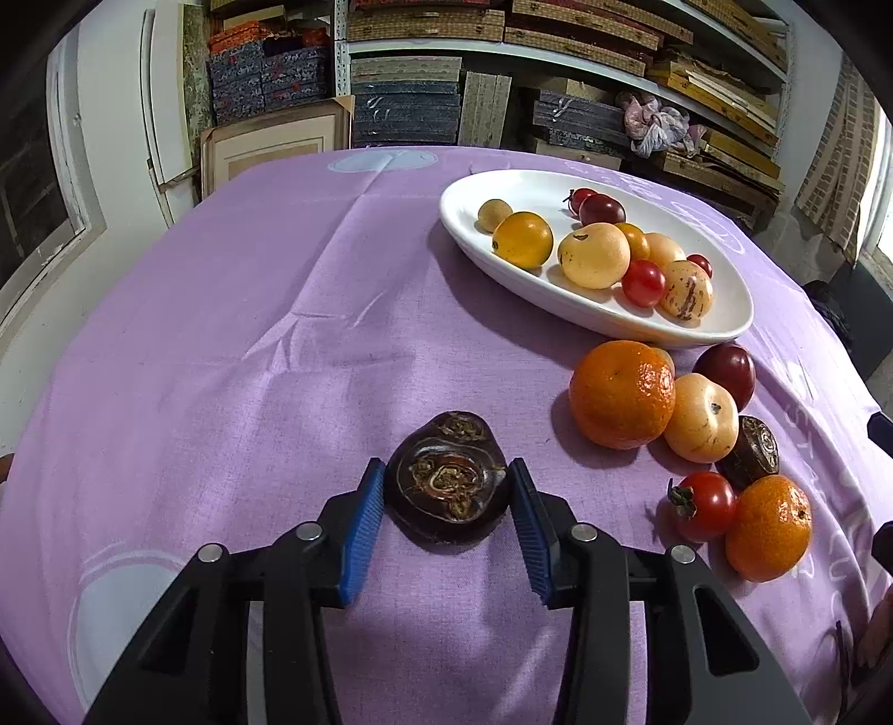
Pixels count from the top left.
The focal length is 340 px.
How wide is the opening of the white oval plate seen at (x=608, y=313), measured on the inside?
248 millimetres
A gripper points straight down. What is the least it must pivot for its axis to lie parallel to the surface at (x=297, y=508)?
90 degrees
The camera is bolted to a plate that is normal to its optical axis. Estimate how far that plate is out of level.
43 degrees
